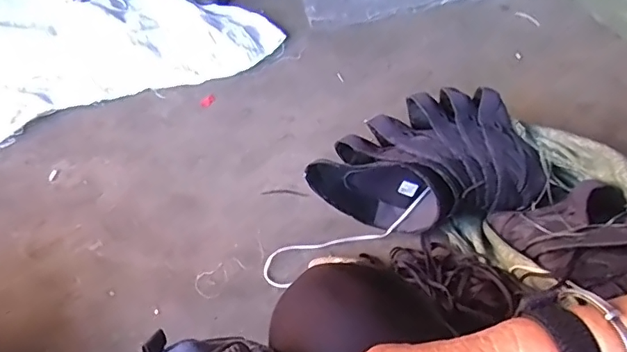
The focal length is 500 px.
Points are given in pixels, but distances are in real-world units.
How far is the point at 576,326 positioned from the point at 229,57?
3.154 feet

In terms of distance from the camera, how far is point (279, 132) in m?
1.018

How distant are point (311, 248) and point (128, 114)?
0.470 metres

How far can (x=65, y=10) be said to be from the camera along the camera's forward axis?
1163 mm

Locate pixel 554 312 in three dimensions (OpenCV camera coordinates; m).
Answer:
(0.138, 0.078, 0.289)

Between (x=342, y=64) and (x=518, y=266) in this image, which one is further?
(x=342, y=64)

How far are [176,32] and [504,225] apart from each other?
0.795 meters

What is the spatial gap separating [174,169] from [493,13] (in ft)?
2.934

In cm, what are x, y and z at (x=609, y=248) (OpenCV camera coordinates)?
(42.8, 10.4, 72.9)

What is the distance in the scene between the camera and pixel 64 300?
0.797m

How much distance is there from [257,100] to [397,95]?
0.301 metres

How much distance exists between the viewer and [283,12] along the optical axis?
4.082 feet

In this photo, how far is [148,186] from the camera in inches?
36.61

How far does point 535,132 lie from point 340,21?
545 millimetres

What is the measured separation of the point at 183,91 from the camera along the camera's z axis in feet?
3.491

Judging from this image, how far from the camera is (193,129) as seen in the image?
1.013 meters

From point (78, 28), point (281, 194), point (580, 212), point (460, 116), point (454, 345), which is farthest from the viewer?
point (78, 28)

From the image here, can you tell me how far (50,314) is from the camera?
78.3cm

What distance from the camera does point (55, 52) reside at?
1.080 metres

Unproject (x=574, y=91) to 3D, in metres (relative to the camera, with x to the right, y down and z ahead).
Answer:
(0.596, -0.192, 1.151)

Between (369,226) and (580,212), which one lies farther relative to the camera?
(369,226)

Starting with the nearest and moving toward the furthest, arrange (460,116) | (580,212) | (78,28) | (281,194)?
(580,212) → (460,116) → (281,194) → (78,28)

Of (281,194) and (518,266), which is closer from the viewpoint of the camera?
(518,266)
